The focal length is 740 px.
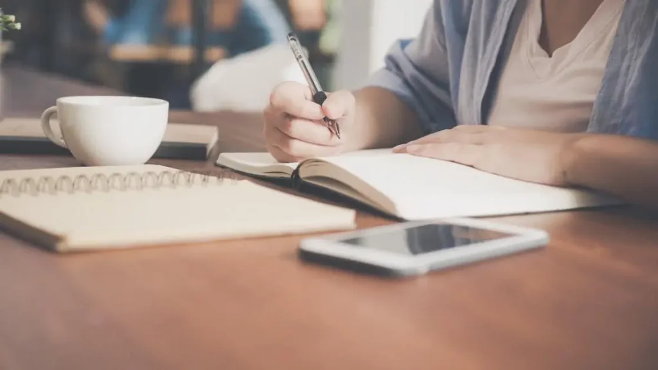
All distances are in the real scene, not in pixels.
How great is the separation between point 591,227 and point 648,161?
0.11 m

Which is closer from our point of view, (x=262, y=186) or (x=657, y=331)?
(x=657, y=331)

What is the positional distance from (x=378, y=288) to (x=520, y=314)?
78 millimetres

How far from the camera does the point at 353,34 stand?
281 centimetres

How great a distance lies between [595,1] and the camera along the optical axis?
103cm

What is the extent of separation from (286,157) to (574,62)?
442 millimetres

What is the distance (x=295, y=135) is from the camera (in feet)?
2.72

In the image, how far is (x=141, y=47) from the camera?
397 cm

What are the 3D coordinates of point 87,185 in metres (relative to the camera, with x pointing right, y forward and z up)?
(-0.20, 0.61, 0.00)

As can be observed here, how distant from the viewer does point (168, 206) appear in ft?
1.80

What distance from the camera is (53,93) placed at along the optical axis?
6.39 feet

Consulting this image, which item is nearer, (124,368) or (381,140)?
(124,368)

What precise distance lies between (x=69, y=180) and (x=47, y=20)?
12.7ft

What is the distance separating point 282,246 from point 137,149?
0.33 metres

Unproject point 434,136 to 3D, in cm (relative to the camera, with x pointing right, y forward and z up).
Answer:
(12, 84, 6)

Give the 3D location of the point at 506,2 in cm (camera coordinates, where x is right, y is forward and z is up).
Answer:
(26, 110, 27)

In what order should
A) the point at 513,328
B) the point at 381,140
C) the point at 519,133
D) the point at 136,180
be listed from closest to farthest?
the point at 513,328 < the point at 136,180 < the point at 519,133 < the point at 381,140

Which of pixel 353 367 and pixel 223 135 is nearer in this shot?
pixel 353 367

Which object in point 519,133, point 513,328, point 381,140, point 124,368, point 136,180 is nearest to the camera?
point 124,368

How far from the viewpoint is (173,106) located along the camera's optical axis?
394 centimetres

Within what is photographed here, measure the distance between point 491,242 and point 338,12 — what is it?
3169 millimetres

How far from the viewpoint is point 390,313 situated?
1.22 ft

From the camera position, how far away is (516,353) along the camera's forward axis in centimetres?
33
